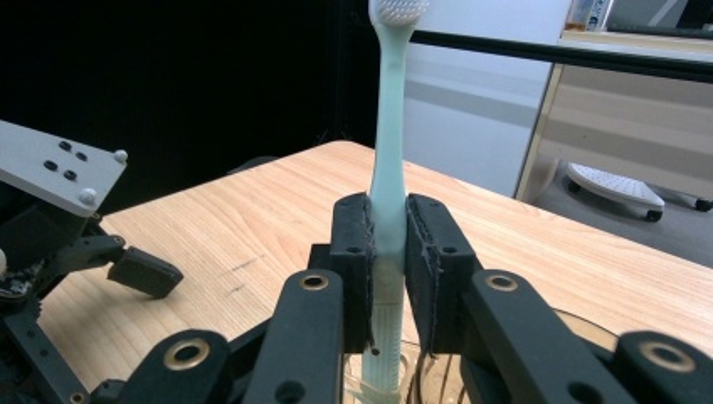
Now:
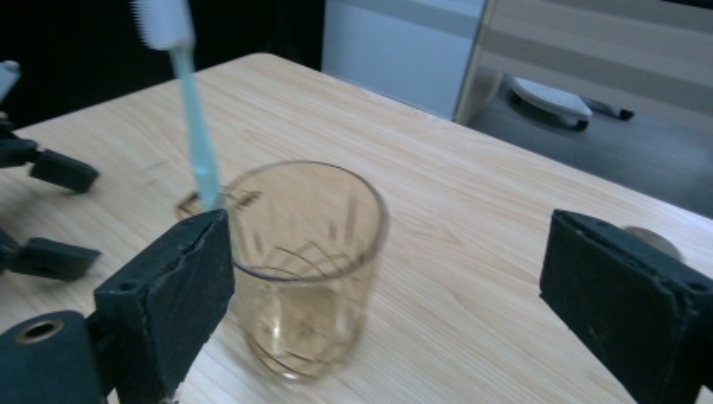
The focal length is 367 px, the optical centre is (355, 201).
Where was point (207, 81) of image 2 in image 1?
[291, 169]
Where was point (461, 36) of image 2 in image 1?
[520, 125]
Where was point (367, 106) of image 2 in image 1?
[467, 199]
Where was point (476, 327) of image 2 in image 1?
out of view
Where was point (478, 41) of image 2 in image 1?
[537, 130]
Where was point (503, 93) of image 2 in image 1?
[559, 180]
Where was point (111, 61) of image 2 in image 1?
[182, 146]
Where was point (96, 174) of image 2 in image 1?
[181, 276]
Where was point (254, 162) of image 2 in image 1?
hidden
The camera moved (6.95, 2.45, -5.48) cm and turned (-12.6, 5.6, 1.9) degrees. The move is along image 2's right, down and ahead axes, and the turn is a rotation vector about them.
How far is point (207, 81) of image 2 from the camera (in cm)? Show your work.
In image 1: (291, 169)
Lens distortion: small
Without the rotation = (291, 169) rotated by (12.6, -5.6, -1.9) degrees = (247, 86)
Disparity in x = 247 - 207 = 40 px
Pixels from centre = 247 - 355 = -108 px
Depth = (focal length * move right - pixels from centre * move ahead) / disparity = (367 * 6.95 - (-108) * (-5.48)) / 40 = (2550.65 - 591.84) / 40 = 1958.81 / 40 = 49.0 cm
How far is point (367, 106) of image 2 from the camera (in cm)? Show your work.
In image 1: (467, 199)
Lens distortion: small
Without the rotation = (467, 199) rotated by (12.6, -5.6, -1.9) degrees = (430, 115)
Disparity in x = 430 - 367 = 63 px
Pixels from centre = 430 - 355 = 75 px
Depth = (focal length * move right - pixels from centre * move ahead) / disparity = (367 * 6.95 - 75 * (-5.48)) / 63 = (2550.65 - (-411)) / 63 = 2961.65 / 63 = 47.0 cm
